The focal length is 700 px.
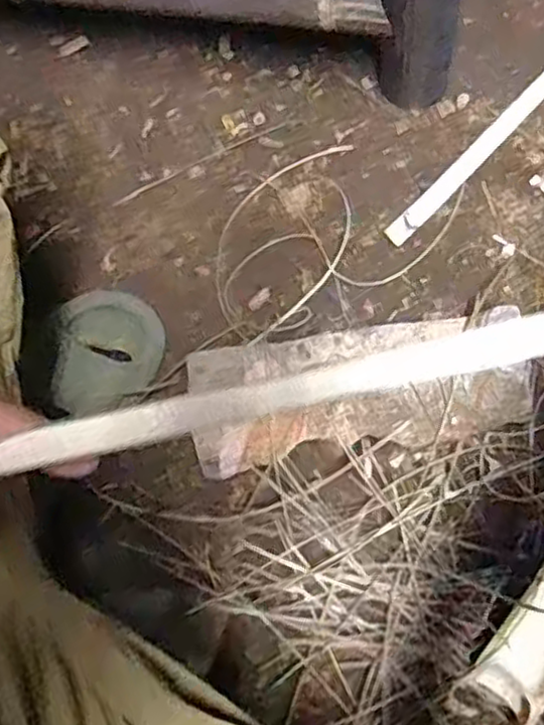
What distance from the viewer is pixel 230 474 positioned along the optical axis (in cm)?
64.7

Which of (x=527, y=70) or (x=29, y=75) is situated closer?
(x=527, y=70)

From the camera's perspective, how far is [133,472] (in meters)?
0.68

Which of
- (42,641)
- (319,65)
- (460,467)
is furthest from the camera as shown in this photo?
(319,65)

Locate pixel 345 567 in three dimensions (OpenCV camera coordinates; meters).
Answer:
(0.065, 0.167, 0.626)

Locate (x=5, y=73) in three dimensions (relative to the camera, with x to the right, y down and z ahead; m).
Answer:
(-0.274, -0.304, 0.740)

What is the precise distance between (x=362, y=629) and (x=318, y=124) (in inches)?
18.45

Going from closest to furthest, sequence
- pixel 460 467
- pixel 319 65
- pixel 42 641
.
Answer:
pixel 42 641 < pixel 460 467 < pixel 319 65

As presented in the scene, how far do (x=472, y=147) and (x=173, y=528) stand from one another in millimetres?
449

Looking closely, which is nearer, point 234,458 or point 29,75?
point 234,458

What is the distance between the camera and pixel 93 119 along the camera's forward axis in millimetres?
722

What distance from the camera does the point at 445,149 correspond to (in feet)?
2.17

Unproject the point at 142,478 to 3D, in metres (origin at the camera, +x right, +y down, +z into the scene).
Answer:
(-0.109, 0.096, 0.673)

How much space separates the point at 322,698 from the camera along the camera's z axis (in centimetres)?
63.1

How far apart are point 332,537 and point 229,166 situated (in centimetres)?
36.7

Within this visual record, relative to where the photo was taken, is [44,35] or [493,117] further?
[44,35]

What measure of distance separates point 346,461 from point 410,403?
0.254ft

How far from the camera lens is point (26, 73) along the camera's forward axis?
74.1 cm

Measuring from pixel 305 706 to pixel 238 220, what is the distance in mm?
428

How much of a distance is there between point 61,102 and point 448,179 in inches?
15.95

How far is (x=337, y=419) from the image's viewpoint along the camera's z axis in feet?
2.03

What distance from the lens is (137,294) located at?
2.283 feet

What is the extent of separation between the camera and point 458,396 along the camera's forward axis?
0.60m
